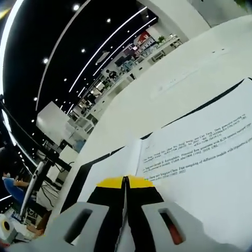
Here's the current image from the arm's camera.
Find the distance between the printed page at (214, 152) and the camera. I need it in metres. Number only.
Answer:
0.08
Find the distance between the spot at (142, 86) and the camera. I need it in metres. Number only.
Answer:
0.50
Find the distance between the spot at (39, 178) and the camera. I need it in metres. Number only.
Answer:
0.28
